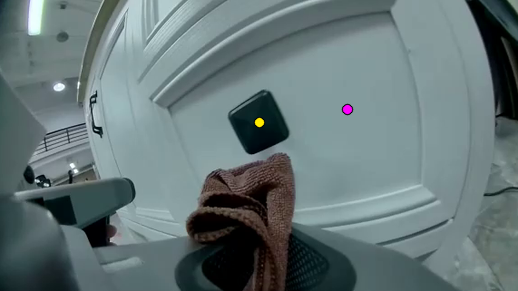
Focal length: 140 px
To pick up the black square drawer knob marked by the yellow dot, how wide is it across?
3.0 cm or so.

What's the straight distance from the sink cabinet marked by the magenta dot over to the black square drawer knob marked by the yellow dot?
About 5.4 cm.

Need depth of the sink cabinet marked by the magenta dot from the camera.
The camera is 7.5 cm from the sink cabinet marked by the magenta dot.

